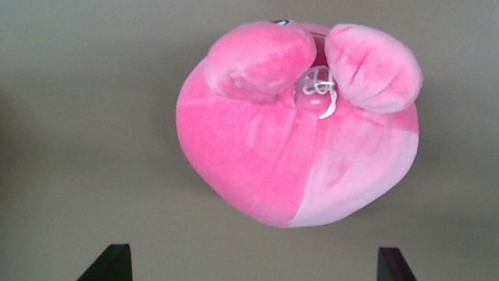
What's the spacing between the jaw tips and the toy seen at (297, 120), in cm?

9.3

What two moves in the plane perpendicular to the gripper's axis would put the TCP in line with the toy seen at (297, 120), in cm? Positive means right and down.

1.8, -4.2

